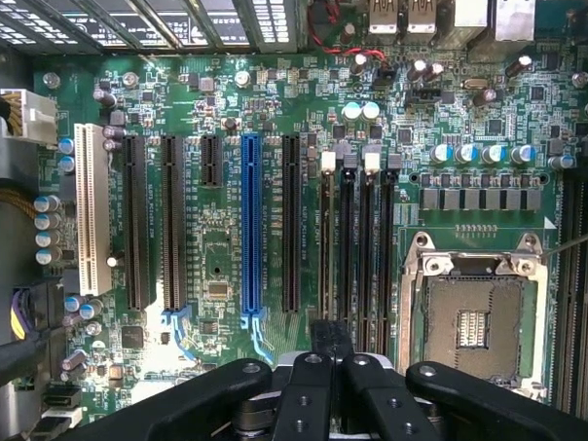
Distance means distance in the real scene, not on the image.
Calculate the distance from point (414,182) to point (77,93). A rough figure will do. 0.18 metres.
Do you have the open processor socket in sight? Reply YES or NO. YES.
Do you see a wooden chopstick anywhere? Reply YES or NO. NO.
